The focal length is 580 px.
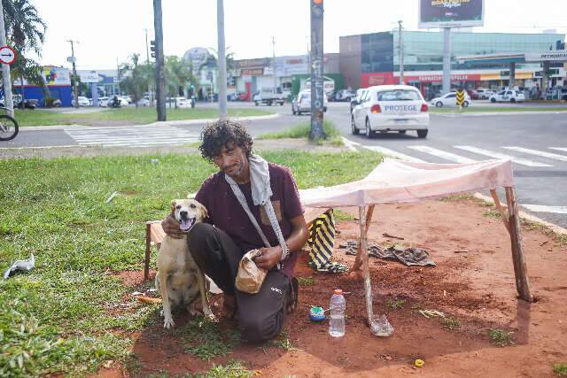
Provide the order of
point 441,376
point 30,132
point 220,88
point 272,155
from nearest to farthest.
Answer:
point 441,376 < point 272,155 < point 220,88 < point 30,132

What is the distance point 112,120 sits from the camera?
3106 centimetres

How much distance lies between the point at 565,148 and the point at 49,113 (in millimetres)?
36995

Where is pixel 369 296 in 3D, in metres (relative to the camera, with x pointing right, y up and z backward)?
(0.59, -0.73, -3.93)

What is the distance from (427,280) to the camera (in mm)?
4844

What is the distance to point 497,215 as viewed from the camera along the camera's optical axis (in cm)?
707

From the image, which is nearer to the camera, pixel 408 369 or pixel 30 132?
pixel 408 369

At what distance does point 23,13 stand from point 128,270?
1800 inches

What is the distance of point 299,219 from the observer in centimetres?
395

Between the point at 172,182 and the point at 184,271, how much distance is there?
550 cm

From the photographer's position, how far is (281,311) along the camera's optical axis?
3.79 m

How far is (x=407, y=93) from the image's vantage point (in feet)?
57.3

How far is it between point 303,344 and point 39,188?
6.33m

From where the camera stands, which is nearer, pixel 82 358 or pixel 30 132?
pixel 82 358

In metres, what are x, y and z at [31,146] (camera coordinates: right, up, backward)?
(-7.01, 1.18, -16.05)

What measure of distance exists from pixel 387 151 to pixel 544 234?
826 cm

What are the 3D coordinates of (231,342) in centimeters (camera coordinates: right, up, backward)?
(-33, -98, -367)

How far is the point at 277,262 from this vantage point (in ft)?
12.7

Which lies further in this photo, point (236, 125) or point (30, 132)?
point (30, 132)

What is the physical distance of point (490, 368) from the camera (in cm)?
326

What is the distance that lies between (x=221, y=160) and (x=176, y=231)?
55 centimetres

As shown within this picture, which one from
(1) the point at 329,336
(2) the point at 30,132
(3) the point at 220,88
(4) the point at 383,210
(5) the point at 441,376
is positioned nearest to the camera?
(5) the point at 441,376

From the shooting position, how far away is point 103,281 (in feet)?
15.8
